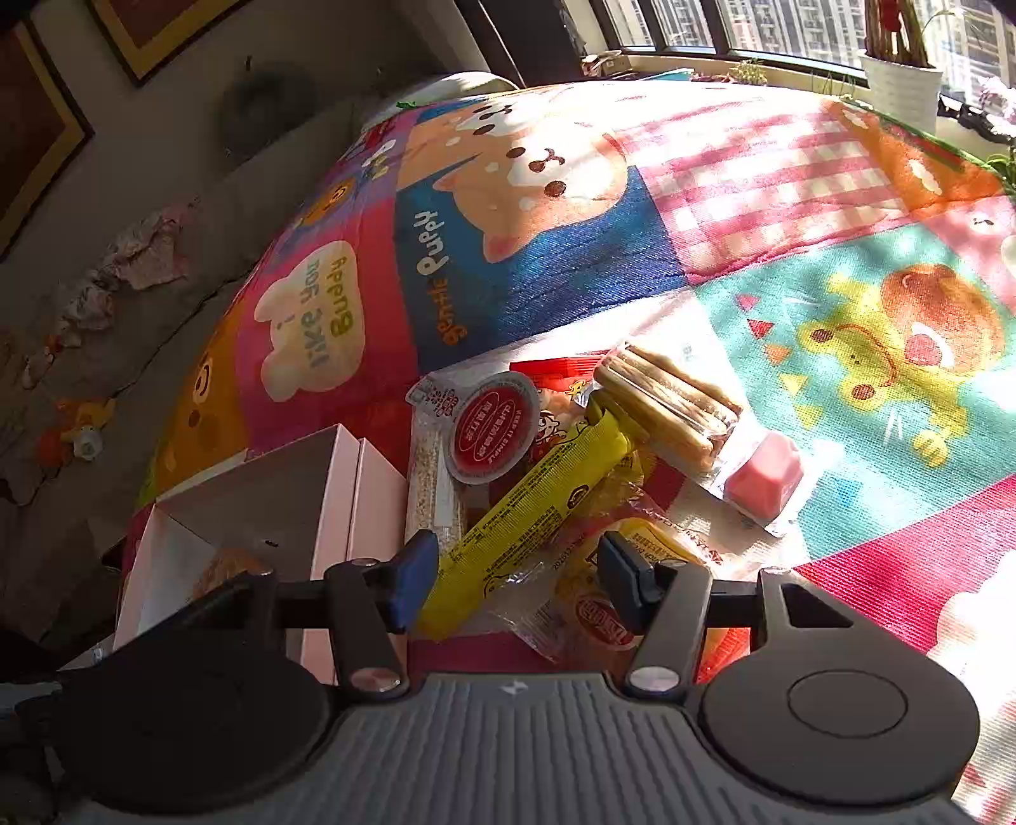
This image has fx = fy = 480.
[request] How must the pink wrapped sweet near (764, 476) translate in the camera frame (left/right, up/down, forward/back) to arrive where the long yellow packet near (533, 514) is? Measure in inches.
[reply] 3.7 inches left, then 0.6 inches down, then 0.9 inches forward.
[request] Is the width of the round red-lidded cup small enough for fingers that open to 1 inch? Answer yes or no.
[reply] No.
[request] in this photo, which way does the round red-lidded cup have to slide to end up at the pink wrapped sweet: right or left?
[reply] Right.
